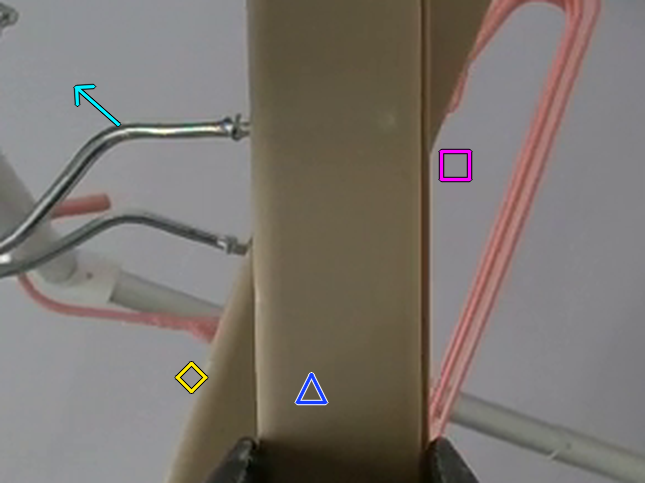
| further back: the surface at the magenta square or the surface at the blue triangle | the surface at the magenta square |
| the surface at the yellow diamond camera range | 78 centimeters |
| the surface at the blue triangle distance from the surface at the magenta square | 69 centimeters |
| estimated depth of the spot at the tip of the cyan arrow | 76 centimeters |
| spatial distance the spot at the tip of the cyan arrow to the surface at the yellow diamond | 27 centimeters |
